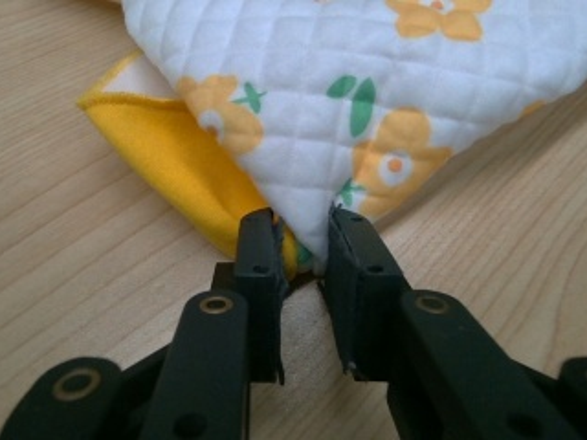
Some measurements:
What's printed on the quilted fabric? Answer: Yellow-orange flowers with green leaves
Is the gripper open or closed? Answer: Mostly closed, around the fabric
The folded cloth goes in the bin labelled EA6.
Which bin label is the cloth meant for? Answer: EA6
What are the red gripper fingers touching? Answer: They're black, and they're touching fabric
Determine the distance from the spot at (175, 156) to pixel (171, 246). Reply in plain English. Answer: I'd say 3.2 centimeters.
